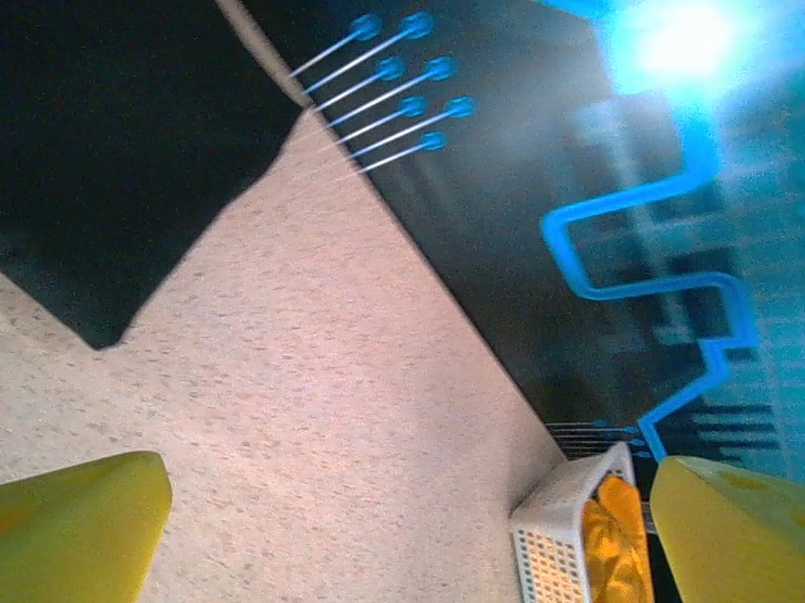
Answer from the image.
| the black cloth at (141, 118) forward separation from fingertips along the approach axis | 9.2 inches |
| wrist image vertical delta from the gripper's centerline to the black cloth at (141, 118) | up by 1.5 inches |
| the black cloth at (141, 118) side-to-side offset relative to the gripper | left by 6.3 inches |
